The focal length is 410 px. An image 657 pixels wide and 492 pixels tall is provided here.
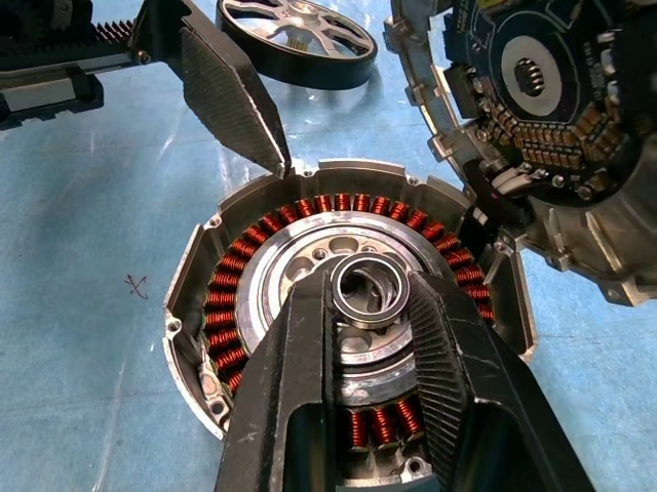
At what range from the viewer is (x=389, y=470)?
83mm

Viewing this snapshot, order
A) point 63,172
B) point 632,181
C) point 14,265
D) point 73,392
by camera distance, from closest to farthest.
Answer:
point 632,181
point 73,392
point 14,265
point 63,172

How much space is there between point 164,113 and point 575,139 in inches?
7.24

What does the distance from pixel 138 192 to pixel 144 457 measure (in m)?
0.103

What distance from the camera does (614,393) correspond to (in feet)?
0.393

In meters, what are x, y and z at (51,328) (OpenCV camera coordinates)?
(-0.088, 0.026, 0.129)

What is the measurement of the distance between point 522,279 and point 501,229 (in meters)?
0.015

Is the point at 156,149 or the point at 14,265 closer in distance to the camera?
the point at 14,265

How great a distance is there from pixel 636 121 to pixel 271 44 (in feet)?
0.509

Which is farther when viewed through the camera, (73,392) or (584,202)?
(73,392)

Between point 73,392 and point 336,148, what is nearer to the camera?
point 73,392

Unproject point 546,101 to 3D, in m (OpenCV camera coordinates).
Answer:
(0.042, -0.028, 0.076)

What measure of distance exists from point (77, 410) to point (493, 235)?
0.417 feet

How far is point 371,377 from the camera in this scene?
9.2cm

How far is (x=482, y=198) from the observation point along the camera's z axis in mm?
108

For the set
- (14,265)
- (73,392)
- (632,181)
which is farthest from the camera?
(14,265)

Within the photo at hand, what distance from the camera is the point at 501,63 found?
82 millimetres

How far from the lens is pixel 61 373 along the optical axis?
120 millimetres

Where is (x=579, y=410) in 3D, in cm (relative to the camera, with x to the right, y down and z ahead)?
(7.4, 4.7, 11.7)

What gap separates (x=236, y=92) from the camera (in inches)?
4.32

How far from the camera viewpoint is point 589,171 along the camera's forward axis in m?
0.075

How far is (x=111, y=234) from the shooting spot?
15.3 cm

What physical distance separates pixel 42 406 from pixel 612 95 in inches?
5.98
